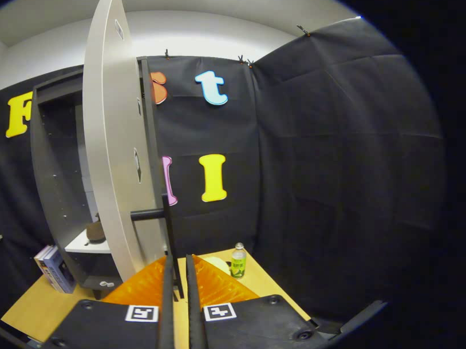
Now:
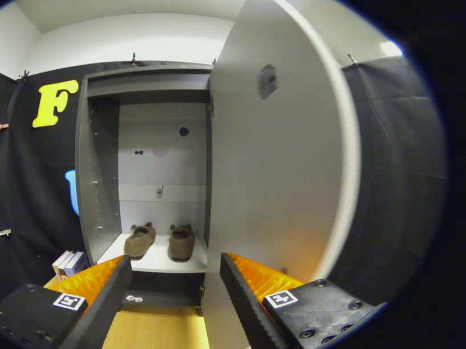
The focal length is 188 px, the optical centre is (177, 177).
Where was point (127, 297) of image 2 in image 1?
[100, 283]
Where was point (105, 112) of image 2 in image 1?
[61, 115]
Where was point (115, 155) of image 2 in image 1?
[75, 151]
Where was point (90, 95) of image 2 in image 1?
[39, 102]
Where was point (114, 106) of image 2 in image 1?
[69, 107]
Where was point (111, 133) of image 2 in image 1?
[67, 132]
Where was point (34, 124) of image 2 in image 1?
[7, 134]
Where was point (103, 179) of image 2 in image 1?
[63, 173]
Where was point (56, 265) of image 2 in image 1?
[37, 258]
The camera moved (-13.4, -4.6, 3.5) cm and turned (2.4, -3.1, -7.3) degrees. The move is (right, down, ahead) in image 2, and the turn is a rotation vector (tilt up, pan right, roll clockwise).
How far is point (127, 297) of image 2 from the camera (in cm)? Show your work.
In image 1: (100, 283)
Lens distortion: too large to triangulate
Depth by eye ≈ 49.7 cm
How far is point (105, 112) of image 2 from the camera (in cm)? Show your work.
In image 1: (61, 115)
Lens distortion: too large to triangulate
Depth by eye ≈ 56.0 cm
